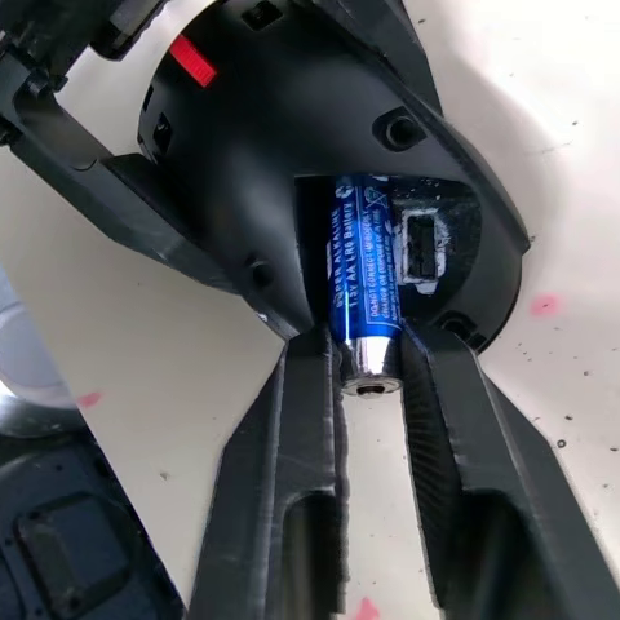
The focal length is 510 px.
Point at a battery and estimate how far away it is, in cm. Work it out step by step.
Pixel: (364, 315)
Edge pixels: (355, 174), (370, 396)
Span in pixels = √((370 - 355)² + (396 - 174)²) = 223 px
True span ≈ 4.7 cm
Depth = focal length · true span / span in pixels = 510 · 4.7 / 223 = 10.7 cm
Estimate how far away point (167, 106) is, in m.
0.128
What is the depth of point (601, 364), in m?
0.115
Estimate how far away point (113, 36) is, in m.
0.129
